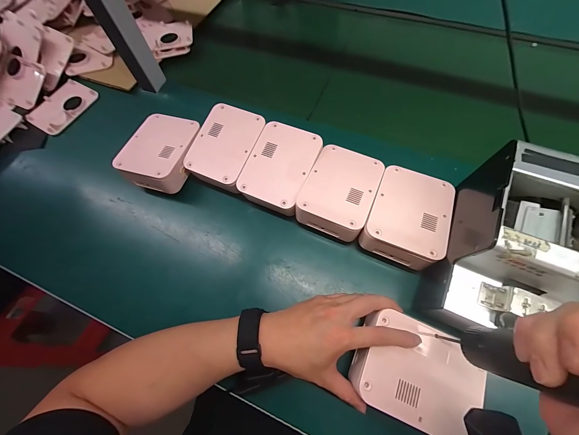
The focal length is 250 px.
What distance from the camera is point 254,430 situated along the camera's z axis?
1.231 ft

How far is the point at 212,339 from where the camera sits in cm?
28.7

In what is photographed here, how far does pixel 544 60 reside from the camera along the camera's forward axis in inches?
21.47

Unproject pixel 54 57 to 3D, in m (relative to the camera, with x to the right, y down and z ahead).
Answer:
(-0.514, -0.350, 0.541)

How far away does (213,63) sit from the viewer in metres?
0.596

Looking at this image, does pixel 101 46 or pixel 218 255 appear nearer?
pixel 218 255

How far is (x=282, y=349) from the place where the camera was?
10.31 inches

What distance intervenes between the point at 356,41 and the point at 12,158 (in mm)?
791

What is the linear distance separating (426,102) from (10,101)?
0.818 m

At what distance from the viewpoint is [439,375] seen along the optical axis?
262 mm

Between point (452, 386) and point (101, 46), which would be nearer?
point (452, 386)

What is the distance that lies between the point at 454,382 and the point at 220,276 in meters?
0.308

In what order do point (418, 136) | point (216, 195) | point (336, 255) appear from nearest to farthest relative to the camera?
point (336, 255)
point (216, 195)
point (418, 136)

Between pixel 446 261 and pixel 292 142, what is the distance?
0.856 feet

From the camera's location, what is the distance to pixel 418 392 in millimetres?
256

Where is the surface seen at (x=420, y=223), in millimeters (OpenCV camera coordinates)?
(169, 8, 318)

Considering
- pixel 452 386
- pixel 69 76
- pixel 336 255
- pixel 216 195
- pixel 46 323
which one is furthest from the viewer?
pixel 46 323

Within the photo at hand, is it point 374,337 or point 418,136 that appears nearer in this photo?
point 374,337

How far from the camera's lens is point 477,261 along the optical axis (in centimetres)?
28.1

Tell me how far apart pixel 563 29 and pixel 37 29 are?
1390 mm

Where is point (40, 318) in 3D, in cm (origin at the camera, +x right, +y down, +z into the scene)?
(-86.5, 35.2, 85.8)

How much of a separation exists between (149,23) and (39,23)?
0.706ft

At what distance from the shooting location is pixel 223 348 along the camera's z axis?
0.285 meters
